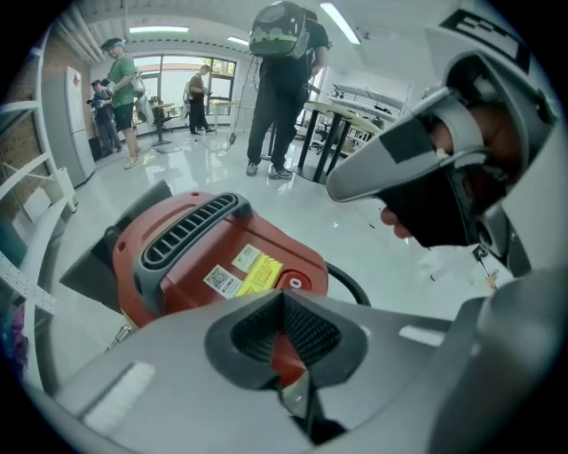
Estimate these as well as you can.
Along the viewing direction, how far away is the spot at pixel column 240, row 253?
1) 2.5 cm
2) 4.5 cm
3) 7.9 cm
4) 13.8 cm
4

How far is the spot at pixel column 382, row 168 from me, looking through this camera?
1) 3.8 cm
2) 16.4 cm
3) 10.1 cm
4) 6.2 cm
4

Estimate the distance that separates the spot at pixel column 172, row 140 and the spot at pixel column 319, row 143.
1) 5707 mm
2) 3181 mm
2

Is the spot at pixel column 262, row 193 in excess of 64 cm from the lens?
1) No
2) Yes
2

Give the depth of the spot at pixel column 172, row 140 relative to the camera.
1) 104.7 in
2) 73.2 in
2

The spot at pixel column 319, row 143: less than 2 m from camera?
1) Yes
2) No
2

